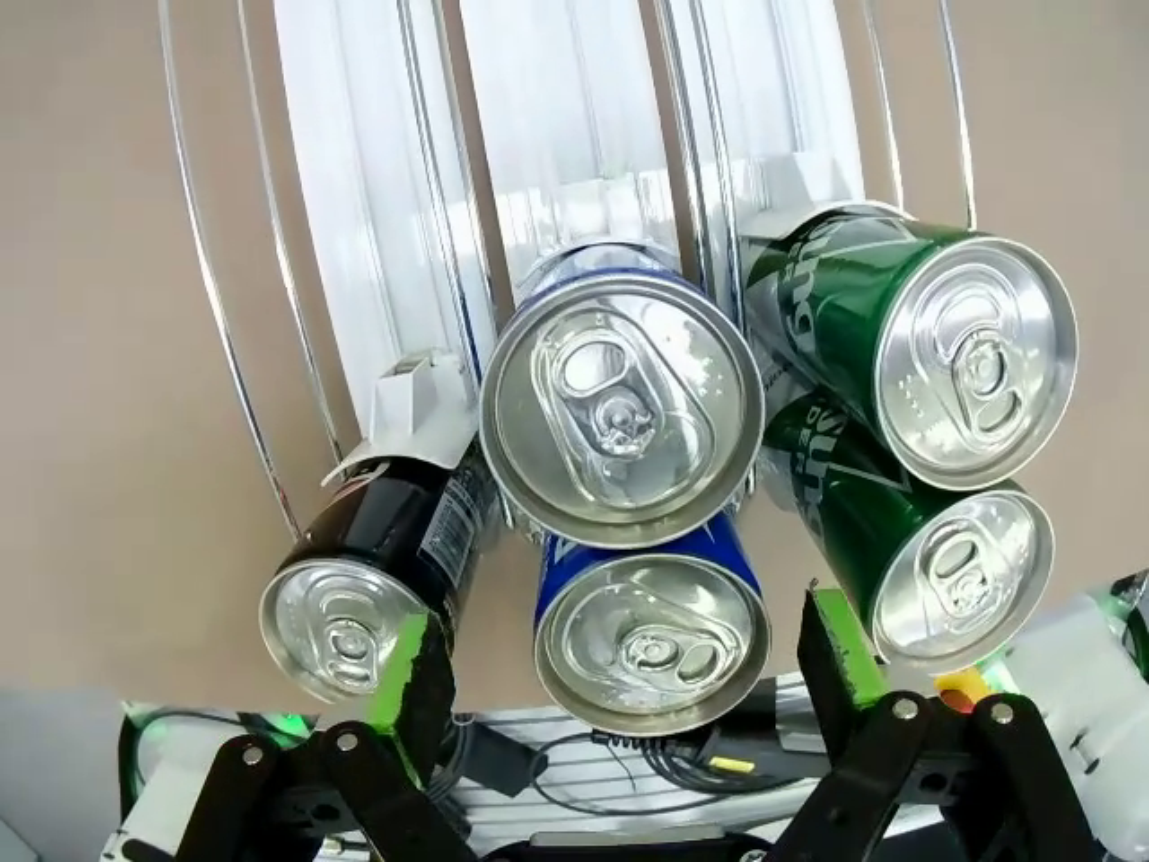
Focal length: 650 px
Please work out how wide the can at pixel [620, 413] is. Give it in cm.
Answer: 5.0 centimetres
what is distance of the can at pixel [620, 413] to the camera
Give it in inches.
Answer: 4.5 inches
